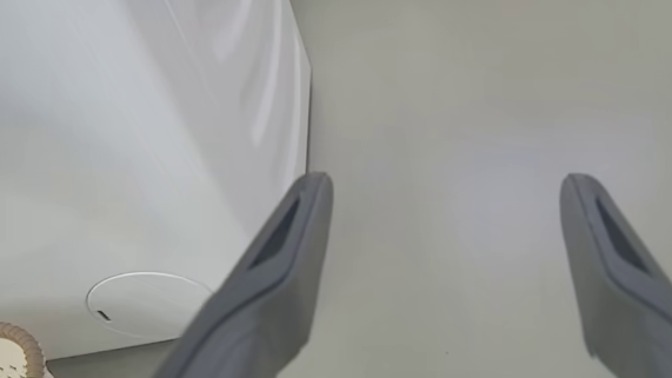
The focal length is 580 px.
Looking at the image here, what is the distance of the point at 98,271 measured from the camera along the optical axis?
0.51 metres

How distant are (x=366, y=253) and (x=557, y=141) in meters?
0.26

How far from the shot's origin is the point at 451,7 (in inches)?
34.74

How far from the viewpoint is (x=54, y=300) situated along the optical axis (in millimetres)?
540

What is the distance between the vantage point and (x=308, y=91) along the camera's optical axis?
80.7 cm

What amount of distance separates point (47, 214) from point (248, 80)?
0.19m

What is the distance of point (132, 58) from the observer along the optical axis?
1.162 ft

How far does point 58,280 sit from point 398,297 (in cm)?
29.0

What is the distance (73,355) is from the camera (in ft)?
2.00

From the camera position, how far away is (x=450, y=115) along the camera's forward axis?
72.0cm

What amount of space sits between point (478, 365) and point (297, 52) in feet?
1.44

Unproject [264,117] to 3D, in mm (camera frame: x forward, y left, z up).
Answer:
(559, 66, 69)

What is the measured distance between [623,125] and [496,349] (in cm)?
31.3

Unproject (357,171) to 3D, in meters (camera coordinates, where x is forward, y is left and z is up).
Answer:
(0.699, -0.027, 0.022)

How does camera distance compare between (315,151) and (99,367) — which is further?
(315,151)

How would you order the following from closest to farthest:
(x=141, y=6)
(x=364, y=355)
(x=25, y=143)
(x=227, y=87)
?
(x=141, y=6) → (x=25, y=143) → (x=227, y=87) → (x=364, y=355)

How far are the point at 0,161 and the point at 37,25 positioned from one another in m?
0.12

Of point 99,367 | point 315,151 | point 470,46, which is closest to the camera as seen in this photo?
point 99,367

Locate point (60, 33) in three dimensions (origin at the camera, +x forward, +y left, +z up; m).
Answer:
(0.342, 0.155, 0.089)

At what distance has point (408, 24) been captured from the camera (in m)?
0.88

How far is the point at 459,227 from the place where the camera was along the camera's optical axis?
0.61 m

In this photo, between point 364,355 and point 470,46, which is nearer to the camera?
point 364,355

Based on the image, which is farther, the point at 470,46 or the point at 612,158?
the point at 470,46
